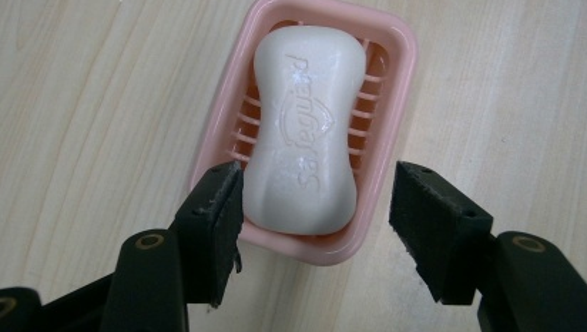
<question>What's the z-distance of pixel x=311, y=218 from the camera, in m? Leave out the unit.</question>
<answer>0.126</answer>
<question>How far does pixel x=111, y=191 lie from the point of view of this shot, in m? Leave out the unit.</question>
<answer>0.176</answer>
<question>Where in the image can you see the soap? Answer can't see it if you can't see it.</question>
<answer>x=307, y=128</answer>
